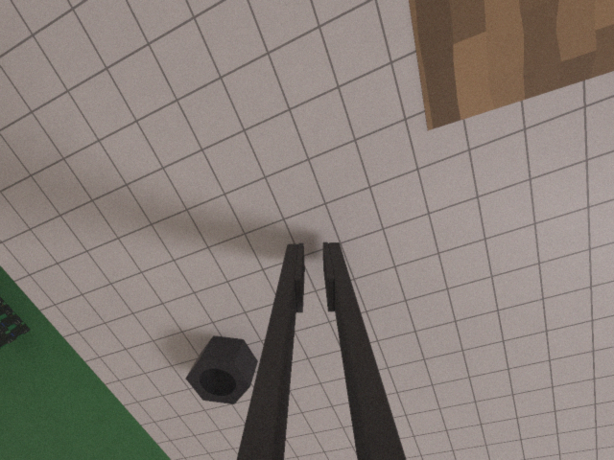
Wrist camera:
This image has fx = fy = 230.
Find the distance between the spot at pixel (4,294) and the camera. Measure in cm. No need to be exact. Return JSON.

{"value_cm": 126}

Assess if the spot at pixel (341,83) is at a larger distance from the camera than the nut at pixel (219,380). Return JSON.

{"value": false}

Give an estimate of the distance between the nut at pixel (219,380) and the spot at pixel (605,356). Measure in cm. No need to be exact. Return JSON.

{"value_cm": 22}

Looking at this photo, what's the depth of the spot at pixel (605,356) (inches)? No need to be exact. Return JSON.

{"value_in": 5}

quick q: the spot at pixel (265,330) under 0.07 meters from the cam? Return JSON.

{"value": false}

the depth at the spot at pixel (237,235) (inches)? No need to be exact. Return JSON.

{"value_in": 5}

